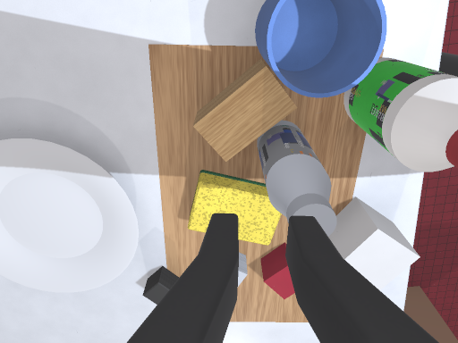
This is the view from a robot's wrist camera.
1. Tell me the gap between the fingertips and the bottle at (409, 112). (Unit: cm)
17 cm
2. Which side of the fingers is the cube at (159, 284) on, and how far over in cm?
left 9 cm
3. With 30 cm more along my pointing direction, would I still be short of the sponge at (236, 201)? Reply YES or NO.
NO
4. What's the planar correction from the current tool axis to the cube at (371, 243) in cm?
right 13 cm, down 12 cm
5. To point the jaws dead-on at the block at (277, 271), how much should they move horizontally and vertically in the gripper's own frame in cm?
right 4 cm, down 18 cm
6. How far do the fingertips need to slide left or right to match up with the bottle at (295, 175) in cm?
right 3 cm
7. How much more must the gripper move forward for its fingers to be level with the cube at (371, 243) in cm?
20 cm
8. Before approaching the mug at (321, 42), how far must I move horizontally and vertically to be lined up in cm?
right 7 cm, up 6 cm
